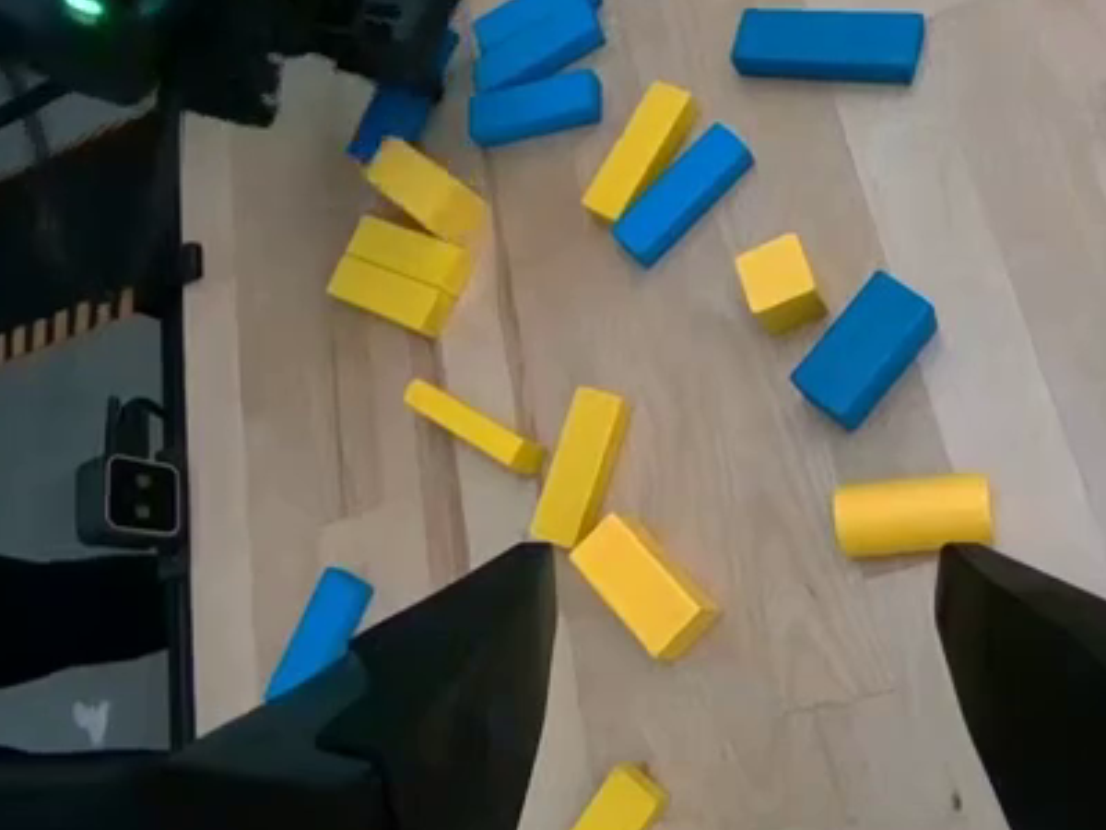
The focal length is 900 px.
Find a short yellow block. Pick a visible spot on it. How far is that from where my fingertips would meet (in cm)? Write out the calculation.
Where the fingertips would meet: pixel (759, 574), depth ≈ 10.9 cm
Short yellow block: pixel (659, 601), depth ≈ 37.7 cm
Forward = object depth - fingertip depth = 37.7 - 10.9 = 26.8 cm
Right of the fingertips ≈ -1.6 cm
Down from the fingertips ≈ 5.7 cm
Straight-line distance = √(forward² + right² + down²) = √(26.8² + (-1.6)² + 5.7²) = 27.4 cm
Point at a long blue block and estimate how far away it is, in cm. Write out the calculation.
Position in the image: (703, 172)
Edge pixels: (626, 250), (737, 138)
Apparent size = √((737 - 626)² + (250 - 138)²) = 158 px
Real size ≈ 7.6 cm
Depth = focal length · real size / apparent size = 900 · 7.6 / 158 = 43.3 cm
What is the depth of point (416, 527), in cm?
46.1
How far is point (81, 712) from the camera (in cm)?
148.2
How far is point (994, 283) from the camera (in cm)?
38.6
